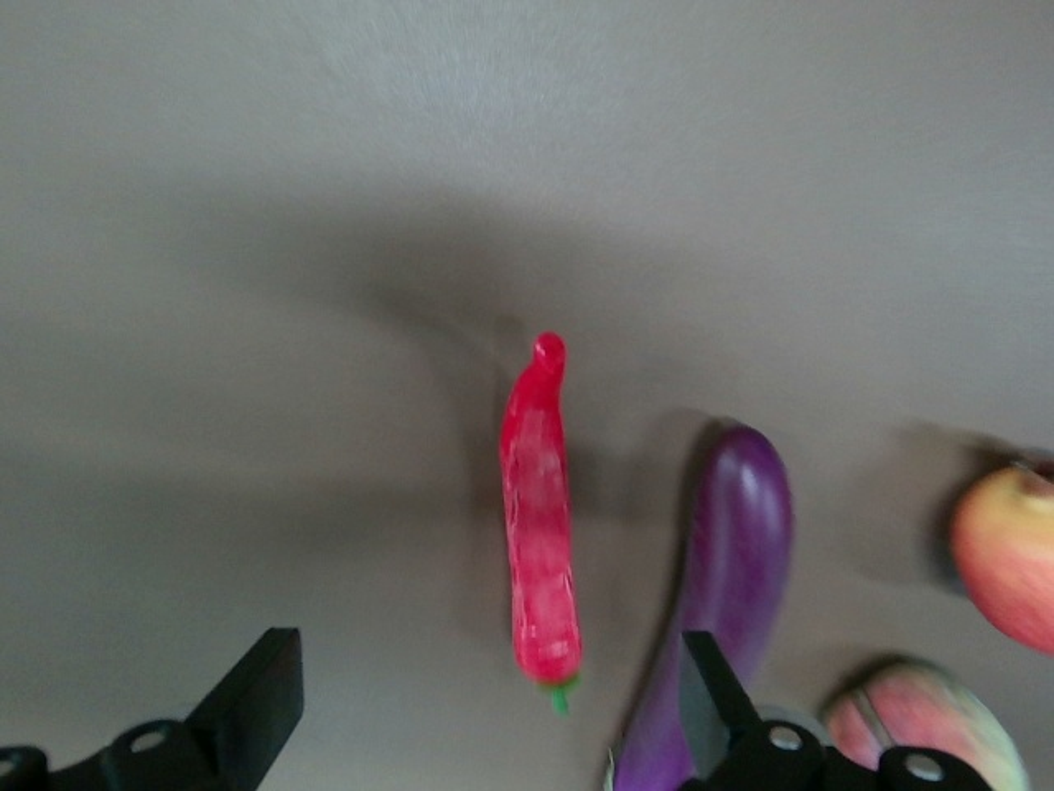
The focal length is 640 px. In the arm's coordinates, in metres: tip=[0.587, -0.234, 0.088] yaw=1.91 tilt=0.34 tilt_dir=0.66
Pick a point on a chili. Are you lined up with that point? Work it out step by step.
Chili: pixel (542, 519)
Spot straight below the gripper: (477, 460)
Gap right in the picture ≈ 0.023 m
Gap up in the picture ≈ -0.014 m
Picture right, in the arm's axes = (cos(yaw), sin(yaw)) = (cos(1.91), sin(1.91)) = (-0.333, 0.943)
Picture up, in the arm's axes = (-sin(yaw), cos(yaw)) = (-0.943, -0.333)
Move = gap right × picture right + gap up × picture up = 0.023 × (-0.333, 0.943) + (-0.014) × (-0.943, -0.333) = (0.006, 0.026) m
Target = tip + move = (0.587, -0.234) + (0.006, 0.026) = (0.593, -0.208) m
Distance to move = √(0.006² + 0.026²) = 0.027 m
Lined up (within 0.02 m)? 0.027 ≥ 0.02, so no
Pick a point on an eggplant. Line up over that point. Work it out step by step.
Eggplant: pixel (725, 594)
Spot straight below the gripper: (477, 460)
Gap right in the picture ≈ 0.096 m
Gap up in the picture ≈ -0.051 m
Picture right, in the arm's axes = (cos(yaw), sin(yaw)) = (cos(1.91), sin(1.91)) = (-0.333, 0.943)
Picture up, in the arm's axes = (-sin(yaw), cos(yaw)) = (-0.943, -0.333)
Move = gap right × picture right + gap up × picture up = 0.096 × (-0.333, 0.943) + (-0.051) × (-0.943, -0.333) = (0.016, 0.108) m
Target = tip + move = (0.587, -0.234) + (0.016, 0.108) = (0.603, -0.126) m
Distance to move = √(0.016² + 0.108²) = 0.109 m
Already lined up (within 0.02 m)? 0.109 ≥ 0.02, so no
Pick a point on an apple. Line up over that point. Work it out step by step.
Apple: pixel (1008, 552)
Spot straight below the gripper: (477, 460)
Gap right in the picture ≈ 0.209 m
Gap up in the picture ≈ -0.038 m
Picture right, in the arm's axes = (cos(yaw), sin(yaw)) = (cos(1.91), sin(1.91)) = (-0.333, 0.943)
Picture up, in the arm's axes = (-sin(yaw), cos(yaw)) = (-0.943, -0.333)
Move = gap right × picture right + gap up × picture up = 0.209 × (-0.333, 0.943) + (-0.038) × (-0.943, -0.333) = (-0.034, 0.210) m
Target = tip + move = (0.587, -0.234) + (-0.034, 0.210) = (0.553, -0.024) m
Distance to move = √((-0.034)² + 0.210²) = 0.213 m
Already lined up (within 0.02 m)? 0.213 ≥ 0.02, so no
